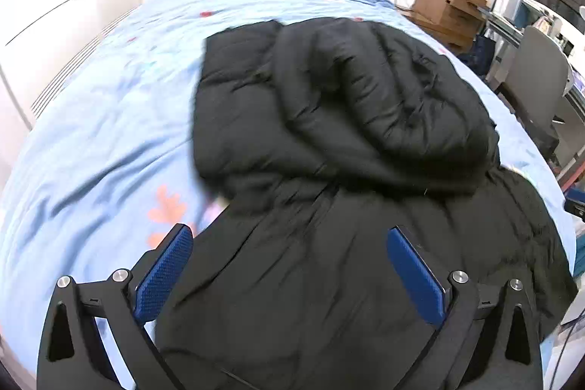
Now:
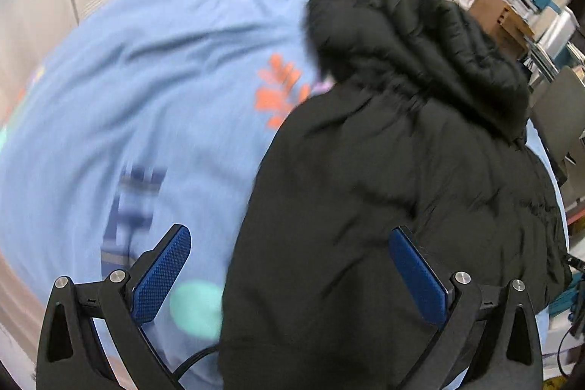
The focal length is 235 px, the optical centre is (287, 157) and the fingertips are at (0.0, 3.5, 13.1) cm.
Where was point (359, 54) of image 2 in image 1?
[234, 173]
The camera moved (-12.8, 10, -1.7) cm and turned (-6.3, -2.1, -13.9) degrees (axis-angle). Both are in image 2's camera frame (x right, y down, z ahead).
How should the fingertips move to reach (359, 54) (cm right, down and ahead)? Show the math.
Same point in image 1: (234, 173)
Lens distortion: large, but it mostly cancels out here
With the camera's turn undone = (234, 173) rotated by (6.3, 2.1, 13.9) degrees = (244, 135)
Disparity in x = 244 - 359 = -115 px
Pixels from centre = 244 - 287 = -43 px
Depth = (focal length × move right - pixels from centre × move ahead) / disparity = (235 × (-12.8) - (-43) × (-1.7)) / (-115) = (-3008 - 73.1) / (-115) = -3081.1 / (-115) = 26.8 cm
Right of the camera ≈ 9.1 cm
Down from the camera ≈ -13.1 cm
Offset = (right, down, depth) - fingertips = (9.1, -13.1, 26.8) - (0.0, 3.5, 13.1) = (9.1, -16.6, 13.7) cm
Between the fingers? no
